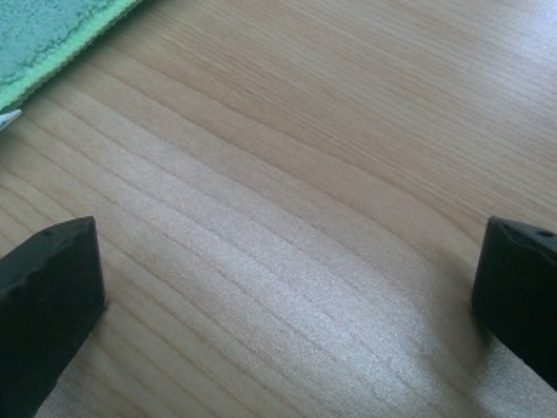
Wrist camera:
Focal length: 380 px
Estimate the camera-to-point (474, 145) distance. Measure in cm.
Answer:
12.1 cm
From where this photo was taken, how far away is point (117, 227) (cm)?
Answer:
10.2 cm
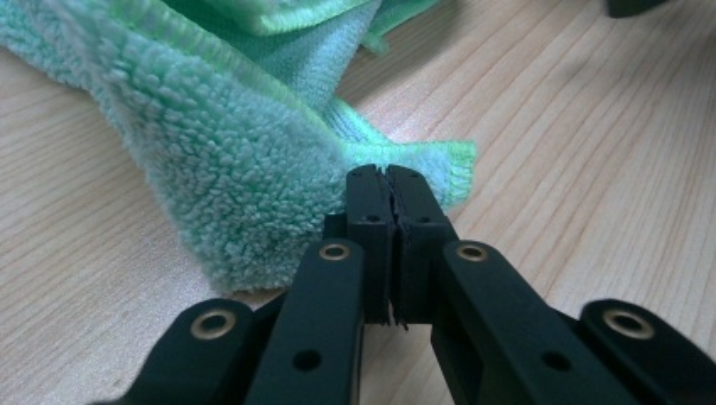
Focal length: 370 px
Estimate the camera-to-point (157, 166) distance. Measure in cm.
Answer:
8.3 cm
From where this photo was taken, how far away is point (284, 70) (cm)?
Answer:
11.3 cm
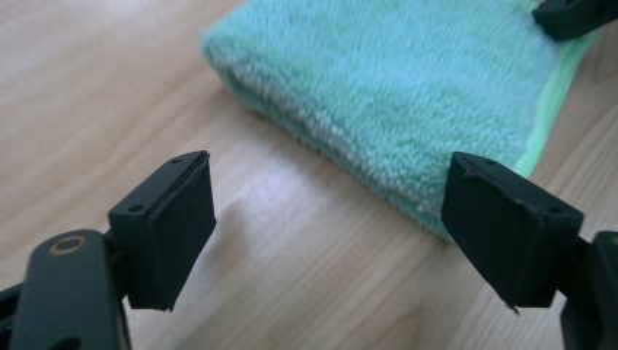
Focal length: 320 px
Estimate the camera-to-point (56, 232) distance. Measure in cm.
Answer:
11.2 cm
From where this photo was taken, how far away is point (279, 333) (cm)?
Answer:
10.5 cm
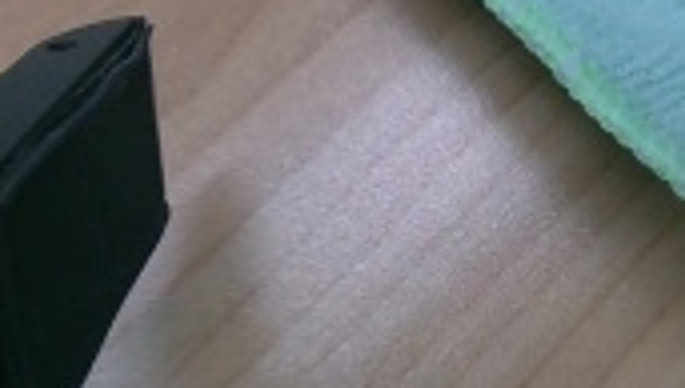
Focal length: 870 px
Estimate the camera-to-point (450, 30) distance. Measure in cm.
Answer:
12.5 cm
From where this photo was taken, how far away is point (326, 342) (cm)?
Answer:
11.4 cm
